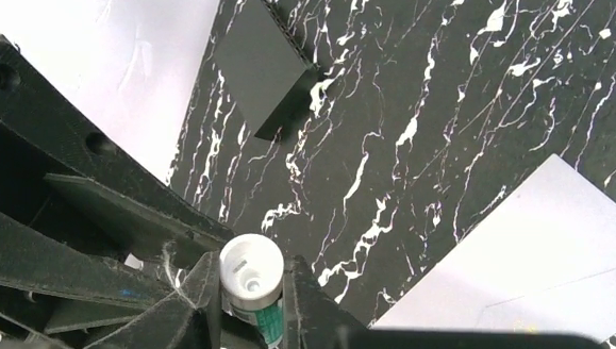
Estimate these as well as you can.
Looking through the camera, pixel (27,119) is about 13.5 cm away.
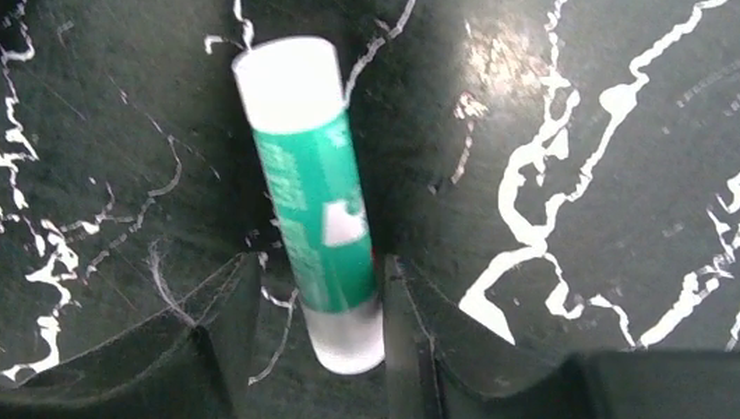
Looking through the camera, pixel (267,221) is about 15.1 cm away.
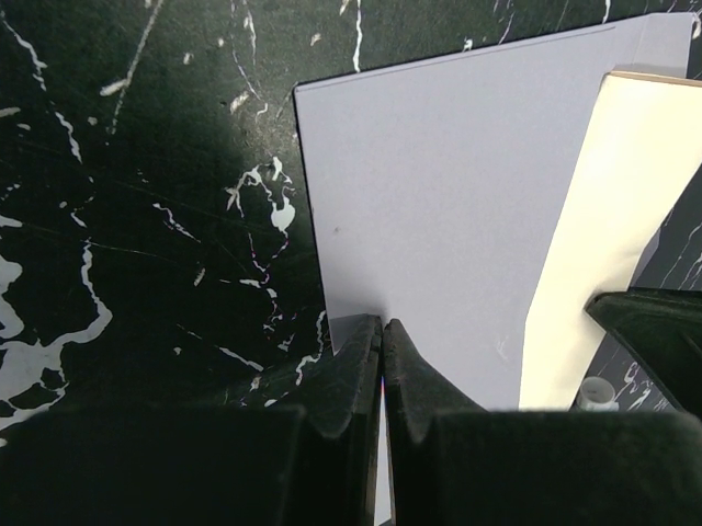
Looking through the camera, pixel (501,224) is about 15.0 cm away.
